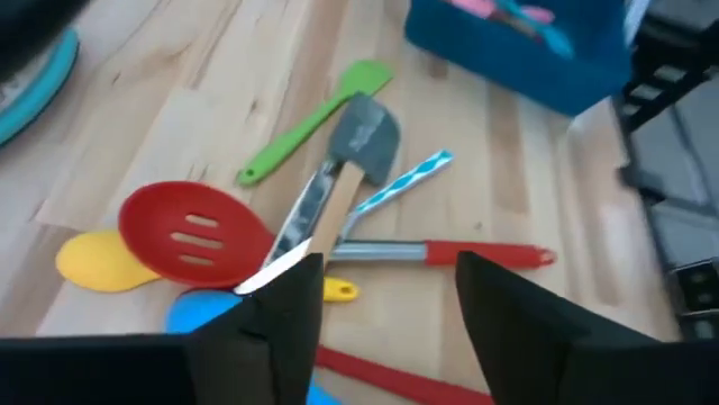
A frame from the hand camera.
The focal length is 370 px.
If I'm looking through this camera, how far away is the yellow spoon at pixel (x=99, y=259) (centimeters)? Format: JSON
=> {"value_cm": 23.7}
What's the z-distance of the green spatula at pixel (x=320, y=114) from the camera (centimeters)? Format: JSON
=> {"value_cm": 34.3}
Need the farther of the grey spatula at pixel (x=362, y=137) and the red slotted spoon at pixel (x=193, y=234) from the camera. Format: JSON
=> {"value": "grey spatula"}
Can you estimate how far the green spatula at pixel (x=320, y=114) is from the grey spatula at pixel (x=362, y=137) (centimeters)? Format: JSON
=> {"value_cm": 5.3}
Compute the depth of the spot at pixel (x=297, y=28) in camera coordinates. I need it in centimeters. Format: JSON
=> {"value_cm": 39.8}
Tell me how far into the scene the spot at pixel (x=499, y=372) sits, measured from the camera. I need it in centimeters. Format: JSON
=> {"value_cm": 8.2}
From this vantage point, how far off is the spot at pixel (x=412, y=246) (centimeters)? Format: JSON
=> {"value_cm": 28.6}
